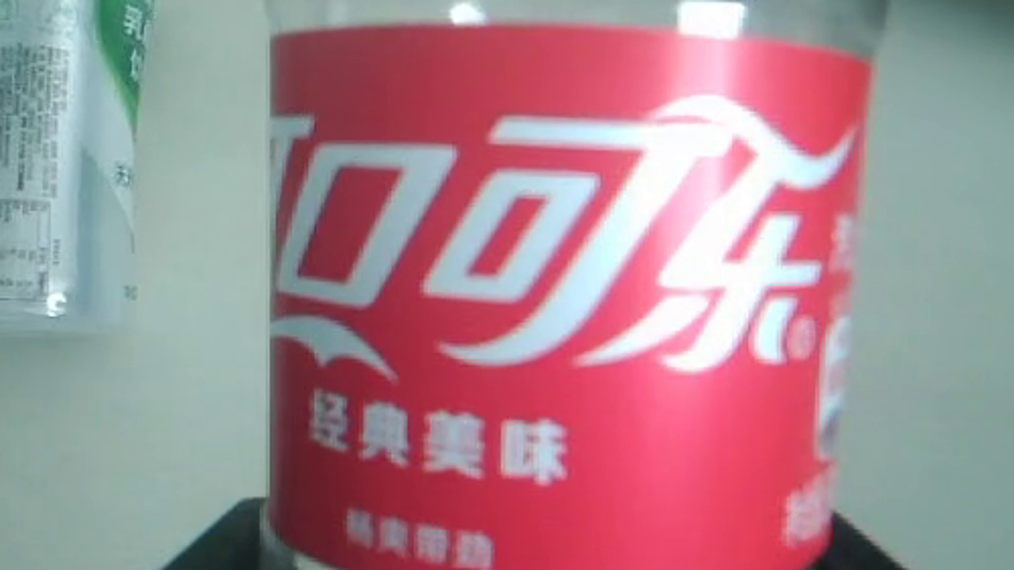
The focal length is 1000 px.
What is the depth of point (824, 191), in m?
0.08
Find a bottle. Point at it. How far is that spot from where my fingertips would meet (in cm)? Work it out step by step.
Where the fingertips would meet: pixel (521, 560), depth ≈ 12.0 cm
Bottle: pixel (572, 72), depth ≈ 7.2 cm
Ahead = object depth - fingertip depth = 7.2 - 12.0 = -4.8 cm
Right of the fingertips ≈ 0.4 cm
Down from the fingertips ≈ -4.8 cm
Total distance = √(ahead² + right² + down²) = √((-4.8)² + 0.4² + (-4.8)²) = 6.8 cm
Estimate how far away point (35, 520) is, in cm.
36.1
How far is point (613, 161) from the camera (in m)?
0.07
